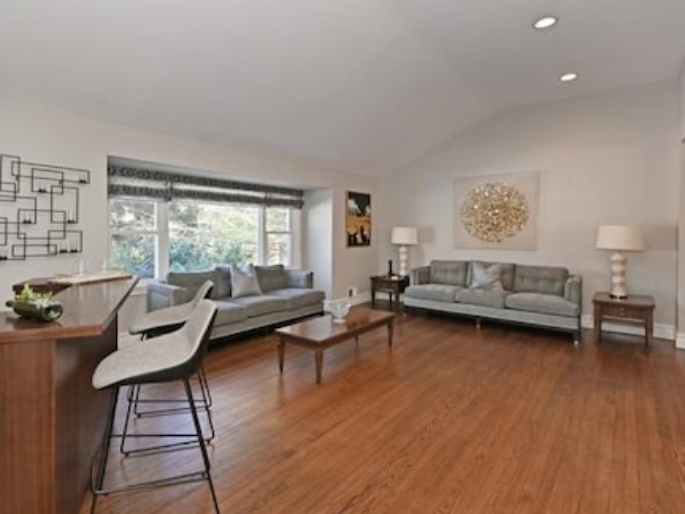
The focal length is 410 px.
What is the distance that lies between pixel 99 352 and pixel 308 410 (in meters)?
1.44

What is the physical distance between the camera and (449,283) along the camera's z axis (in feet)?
21.2

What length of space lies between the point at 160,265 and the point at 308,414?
9.86 feet

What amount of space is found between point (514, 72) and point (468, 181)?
6.63 ft

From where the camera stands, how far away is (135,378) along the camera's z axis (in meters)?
1.45

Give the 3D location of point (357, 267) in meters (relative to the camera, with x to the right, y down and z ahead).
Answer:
(0.22, 0.19, 7.28)

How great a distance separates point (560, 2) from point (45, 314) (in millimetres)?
4133

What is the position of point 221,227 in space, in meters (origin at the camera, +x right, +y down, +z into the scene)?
(-1.73, -0.40, 5.68)

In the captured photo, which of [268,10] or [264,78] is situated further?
[264,78]

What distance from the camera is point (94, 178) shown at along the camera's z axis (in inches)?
143

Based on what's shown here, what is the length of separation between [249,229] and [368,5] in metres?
3.58

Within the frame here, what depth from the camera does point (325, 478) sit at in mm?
2070

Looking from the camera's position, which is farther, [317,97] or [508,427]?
[317,97]

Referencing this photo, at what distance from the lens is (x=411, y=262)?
736 cm

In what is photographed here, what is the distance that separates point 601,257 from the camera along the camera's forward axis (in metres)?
5.77

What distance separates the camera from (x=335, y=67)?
4.03 meters

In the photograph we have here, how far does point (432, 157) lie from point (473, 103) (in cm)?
130

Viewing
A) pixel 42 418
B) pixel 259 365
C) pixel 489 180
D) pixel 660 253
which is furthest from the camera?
pixel 489 180

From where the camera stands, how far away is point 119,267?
441cm

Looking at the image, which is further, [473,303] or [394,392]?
[473,303]

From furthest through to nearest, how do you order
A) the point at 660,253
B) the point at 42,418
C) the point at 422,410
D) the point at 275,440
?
the point at 660,253 > the point at 422,410 > the point at 275,440 > the point at 42,418

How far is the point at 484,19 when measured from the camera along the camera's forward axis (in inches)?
147

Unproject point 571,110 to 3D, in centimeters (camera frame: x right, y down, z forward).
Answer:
(299, -193, 596)
